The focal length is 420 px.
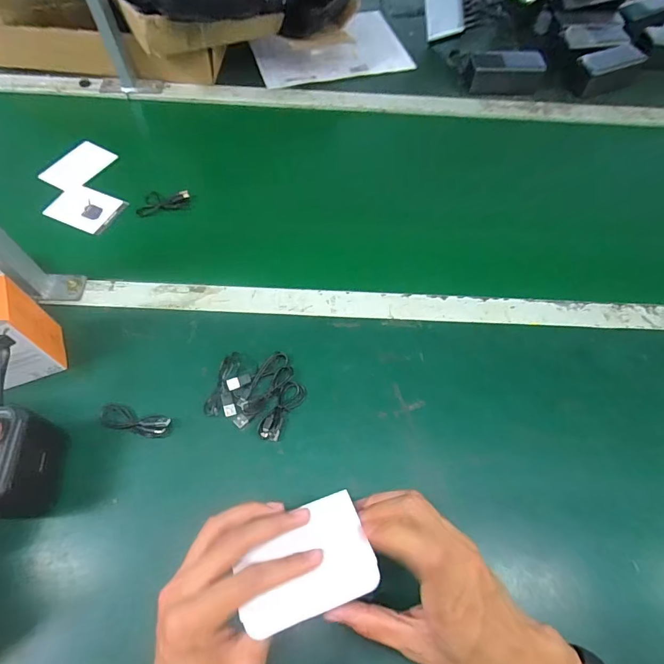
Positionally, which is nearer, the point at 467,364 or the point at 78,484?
the point at 78,484

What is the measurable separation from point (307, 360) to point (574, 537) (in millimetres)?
338

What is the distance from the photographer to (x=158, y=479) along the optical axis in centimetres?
44.7

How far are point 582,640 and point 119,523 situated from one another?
0.453 meters

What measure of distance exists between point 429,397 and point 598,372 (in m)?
0.214

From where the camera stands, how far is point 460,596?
0.857 feet

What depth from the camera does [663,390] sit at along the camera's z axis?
516 mm

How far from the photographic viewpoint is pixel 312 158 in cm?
84.1

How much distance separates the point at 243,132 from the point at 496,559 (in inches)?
30.91

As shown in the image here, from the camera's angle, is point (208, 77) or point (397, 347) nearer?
point (397, 347)

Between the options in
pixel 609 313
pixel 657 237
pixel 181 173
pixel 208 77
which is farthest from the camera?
pixel 657 237

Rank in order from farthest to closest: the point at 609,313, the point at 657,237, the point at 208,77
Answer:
the point at 657,237 → the point at 208,77 → the point at 609,313

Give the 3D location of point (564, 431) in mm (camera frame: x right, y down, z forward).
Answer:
(271, 117, 494)

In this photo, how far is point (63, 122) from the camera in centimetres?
75.8

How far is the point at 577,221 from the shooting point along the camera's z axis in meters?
1.505

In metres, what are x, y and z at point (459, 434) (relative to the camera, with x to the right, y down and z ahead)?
(0.145, 0.116, 0.482)

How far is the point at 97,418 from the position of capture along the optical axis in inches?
18.18

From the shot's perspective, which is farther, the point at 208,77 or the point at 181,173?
the point at 181,173

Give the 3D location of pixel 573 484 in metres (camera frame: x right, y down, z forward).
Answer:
(0.266, 0.168, 0.467)

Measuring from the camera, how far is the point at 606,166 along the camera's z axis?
1.334 meters

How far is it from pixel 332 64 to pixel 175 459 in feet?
2.444

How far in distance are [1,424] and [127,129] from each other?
624 millimetres

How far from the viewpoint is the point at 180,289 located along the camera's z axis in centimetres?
55.9
